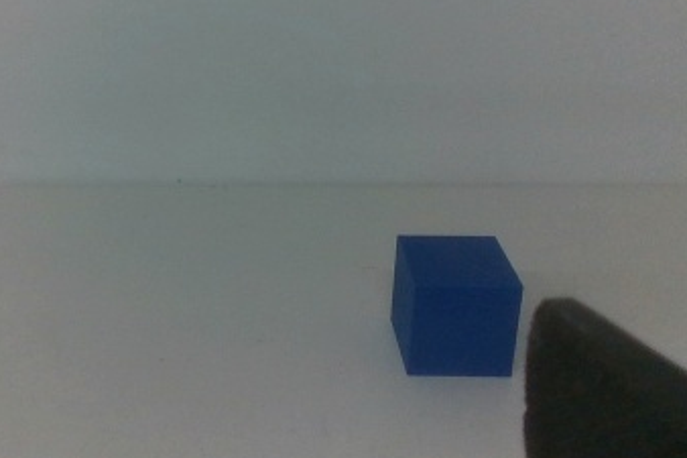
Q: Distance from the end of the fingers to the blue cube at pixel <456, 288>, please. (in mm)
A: About 332 millimeters
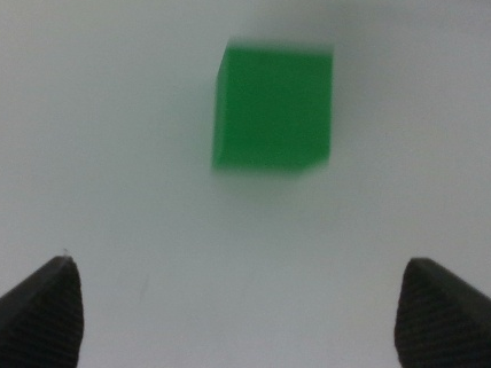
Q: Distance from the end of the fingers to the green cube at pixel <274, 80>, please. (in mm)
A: About 136 millimeters
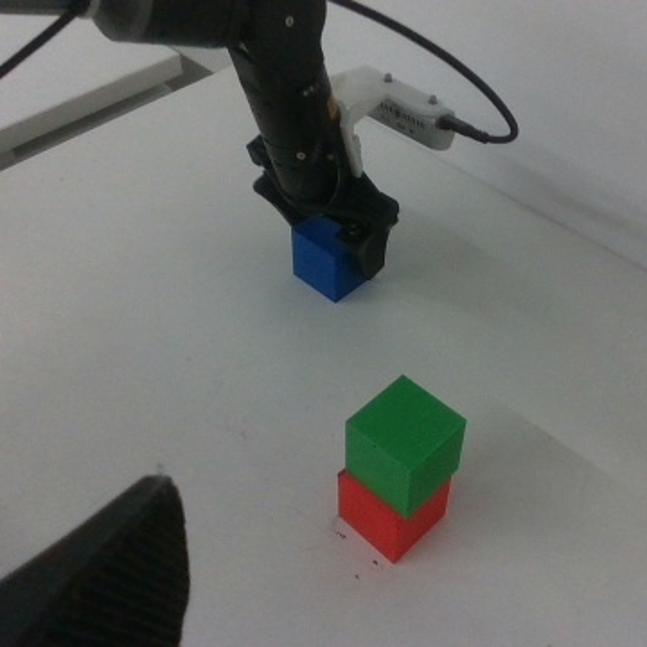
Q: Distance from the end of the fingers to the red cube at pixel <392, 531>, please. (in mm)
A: About 385 millimeters
